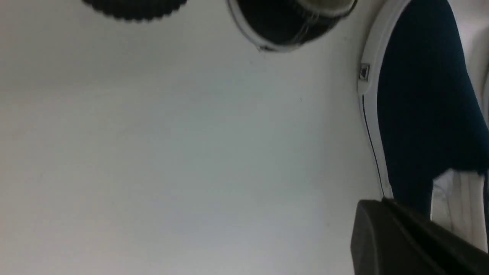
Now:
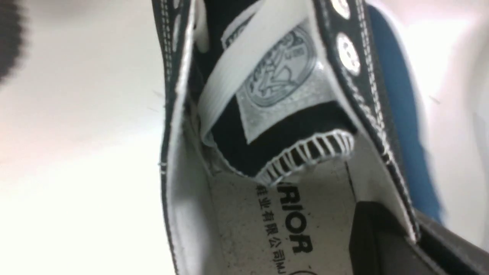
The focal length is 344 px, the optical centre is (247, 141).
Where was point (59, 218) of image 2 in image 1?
[187, 153]
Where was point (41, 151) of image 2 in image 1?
[181, 90]
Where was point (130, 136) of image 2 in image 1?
[261, 89]
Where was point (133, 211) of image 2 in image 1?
[251, 154]
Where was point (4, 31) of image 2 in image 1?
out of view
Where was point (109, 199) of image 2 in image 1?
[233, 141]
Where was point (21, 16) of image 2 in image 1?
out of view
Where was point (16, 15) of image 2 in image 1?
out of view
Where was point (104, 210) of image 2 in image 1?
[228, 150]
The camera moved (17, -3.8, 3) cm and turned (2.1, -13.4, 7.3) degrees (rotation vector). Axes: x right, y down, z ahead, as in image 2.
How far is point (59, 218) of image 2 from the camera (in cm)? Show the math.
Same point in image 1: (187, 153)
Lens distortion: small
Corrected for the turn = (187, 153) rotated by (-2.1, 13.4, -7.3) degrees = (271, 168)
Parallax in x = 271 - 59 = 212 px
Pixels from centre = 271 - 247 = 24 px
Depth = (focal length * move right - pixels from centre * move ahead) / parallax = (344 * 17 - 24 * 3) / 212 = (5848 - 72) / 212 = 5776 / 212 = 27.2 cm
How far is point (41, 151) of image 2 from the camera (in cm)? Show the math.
Same point in image 1: (181, 90)
Lens distortion: small
Corrected for the turn = (181, 90) rotated by (-2.1, 13.4, -7.3) degrees = (257, 107)
Parallax in x = 257 - 41 = 216 px
Pixels from centre = 257 - 247 = 10 px
Depth = (focal length * move right - pixels from centre * move ahead) / parallax = (344 * 17 - 10 * 3) / 216 = (5848 - 30) / 216 = 5818 / 216 = 26.9 cm
